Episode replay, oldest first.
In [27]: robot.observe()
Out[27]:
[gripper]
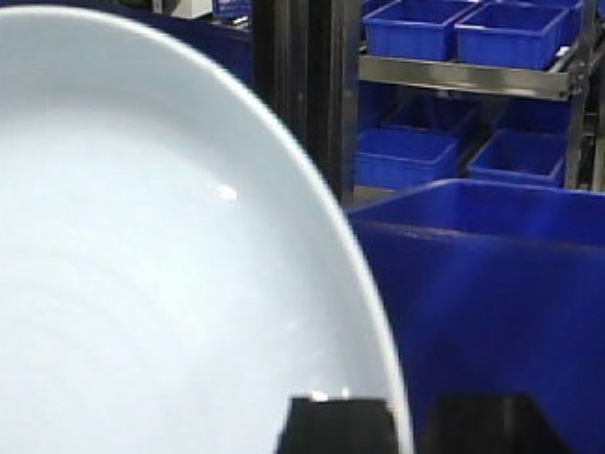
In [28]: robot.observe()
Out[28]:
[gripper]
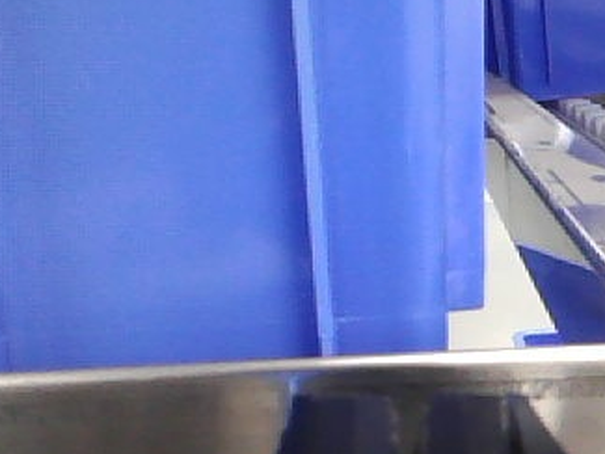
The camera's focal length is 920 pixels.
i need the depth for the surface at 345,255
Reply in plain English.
Roughly 8 in from the viewpoint.
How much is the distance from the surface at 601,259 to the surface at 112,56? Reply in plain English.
roughly 6 in
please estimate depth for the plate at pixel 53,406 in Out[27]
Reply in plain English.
Roughly 7 in from the viewpoint.
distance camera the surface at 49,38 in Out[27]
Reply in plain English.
I'd say 6 in.
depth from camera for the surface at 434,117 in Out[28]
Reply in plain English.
Around 7 in.
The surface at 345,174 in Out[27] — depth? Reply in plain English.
37 in or so.
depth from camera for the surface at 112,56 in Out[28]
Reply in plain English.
That's 7 in.
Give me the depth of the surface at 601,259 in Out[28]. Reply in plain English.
Close to 10 in.
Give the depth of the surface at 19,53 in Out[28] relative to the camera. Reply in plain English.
7 in.
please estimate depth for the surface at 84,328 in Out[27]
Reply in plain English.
Estimated at 7 in.
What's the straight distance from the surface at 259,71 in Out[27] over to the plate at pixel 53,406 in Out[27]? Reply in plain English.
My estimate is 30 in.
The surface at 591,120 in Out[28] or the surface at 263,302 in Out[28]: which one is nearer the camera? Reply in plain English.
Going with the surface at 263,302 in Out[28].
